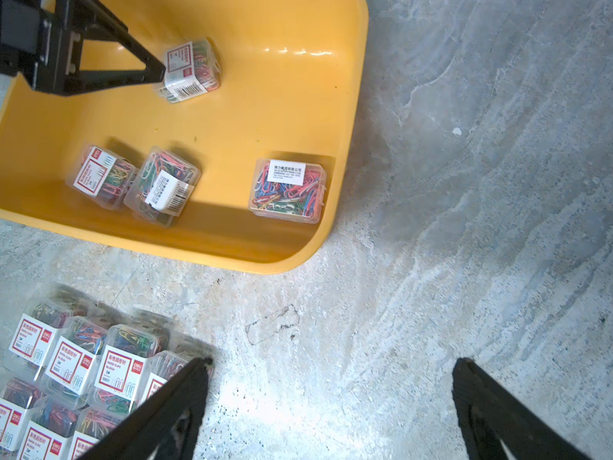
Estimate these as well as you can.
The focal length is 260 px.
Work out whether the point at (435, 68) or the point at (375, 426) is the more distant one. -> The point at (435, 68)
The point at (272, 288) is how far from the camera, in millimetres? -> 263 millimeters
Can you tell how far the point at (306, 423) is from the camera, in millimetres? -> 235 millimeters
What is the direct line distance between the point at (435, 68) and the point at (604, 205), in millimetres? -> 195 millimeters
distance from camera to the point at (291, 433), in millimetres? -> 237 millimeters
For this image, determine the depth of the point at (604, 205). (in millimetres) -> 207 millimeters
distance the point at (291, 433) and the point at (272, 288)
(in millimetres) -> 122 millimeters
